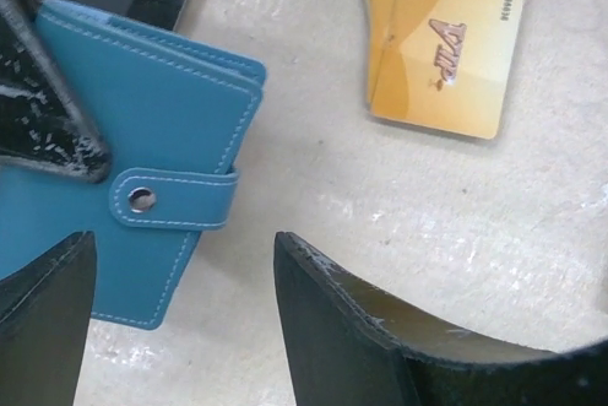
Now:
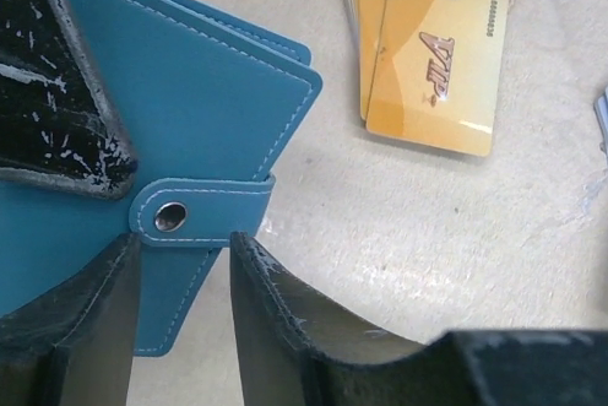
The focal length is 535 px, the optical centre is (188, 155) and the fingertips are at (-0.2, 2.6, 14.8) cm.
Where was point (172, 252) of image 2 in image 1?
[149, 232]
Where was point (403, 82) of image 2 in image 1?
[410, 68]
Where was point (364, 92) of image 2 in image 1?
[371, 78]
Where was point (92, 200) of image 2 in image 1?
[78, 182]
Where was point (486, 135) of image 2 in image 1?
[493, 119]
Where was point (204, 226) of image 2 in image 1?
[173, 210]
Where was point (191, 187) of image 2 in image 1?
[157, 175]
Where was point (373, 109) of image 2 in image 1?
[378, 94]
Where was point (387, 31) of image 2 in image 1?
[397, 19]
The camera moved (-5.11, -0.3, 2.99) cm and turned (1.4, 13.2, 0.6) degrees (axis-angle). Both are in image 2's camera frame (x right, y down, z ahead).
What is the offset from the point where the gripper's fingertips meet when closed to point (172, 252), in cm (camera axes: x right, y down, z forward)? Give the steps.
In image 1: (149, 232)
Lens distortion: small
With the camera's turn undone = (149, 232) rotated by (-1.4, -13.2, -0.6) degrees = (21, 250)
Parallax in x = 21 - 172 = -151 px
Pixels from centre = 21 - 188 = -167 px
Depth = (focal length * move right - pixels from centre * move ahead) / parallax = (535 * (-5.11) - (-167) * 2.99) / (-151) = (-2733.85 - (-499.33)) / (-151) = -2234.52 / (-151) = 14.8 cm
Right of the camera = (x - centre x) * depth / focal length = (172 - 188) * 14.8 / 535 = -0.4 cm
Down from the camera = (y - centre y) * depth / focal length = (252 - 155) * 14.8 / 535 = 2.7 cm
From the fingertips = (right, down, depth) - fingertips = (-0.4, 2.7, 14.8) - (-0.2, 2.6, 14.8) = (-0.2, 0.1, 0.0) cm
If I closed now, would that point be between the fingertips? yes
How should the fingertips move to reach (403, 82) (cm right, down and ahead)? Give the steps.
In image 1: (410, 68)
Lens distortion: small
With the camera's turn undone = (410, 68) rotated by (-1.4, -13.2, -0.6) degrees = (275, 85)
Parallax in x = 275 - 403 = -128 px
Pixels from centre = 275 - 188 = 87 px
Depth = (focal length * move right - pixels from centre * move ahead) / parallax = (535 * (-5.11) - 87 * 2.99) / (-128) = (-2733.85 - 260.13) / (-128) = -2993.98 / (-128) = 23.4 cm
Right of the camera = (x - centre x) * depth / focal length = (403 - 188) * 23.4 / 535 = 9.4 cm
Down from the camera = (y - centre y) * depth / focal length = (82 - 155) * 23.4 / 535 = -3.2 cm
From the fingertips = (right, down, depth) - fingertips = (9.4, -3.2, 23.4) - (-0.2, 2.6, 14.8) = (9.6, -5.8, 8.6) cm
If I closed now, would that point be between the fingertips? no
